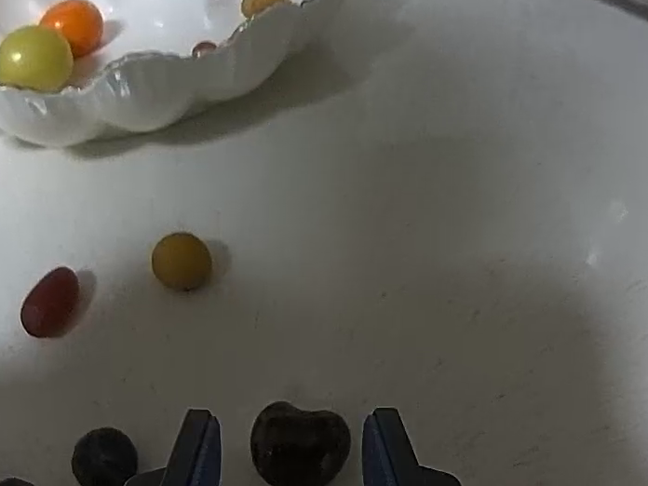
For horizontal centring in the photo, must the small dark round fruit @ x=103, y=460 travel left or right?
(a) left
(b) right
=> (b)
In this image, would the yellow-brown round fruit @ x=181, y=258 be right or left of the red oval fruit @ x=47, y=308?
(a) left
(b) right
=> (b)
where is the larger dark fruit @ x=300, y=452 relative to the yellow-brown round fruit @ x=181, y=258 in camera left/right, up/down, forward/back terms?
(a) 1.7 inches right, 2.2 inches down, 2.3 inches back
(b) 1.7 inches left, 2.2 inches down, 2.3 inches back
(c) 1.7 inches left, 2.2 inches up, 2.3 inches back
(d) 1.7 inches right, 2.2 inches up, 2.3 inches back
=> (a)
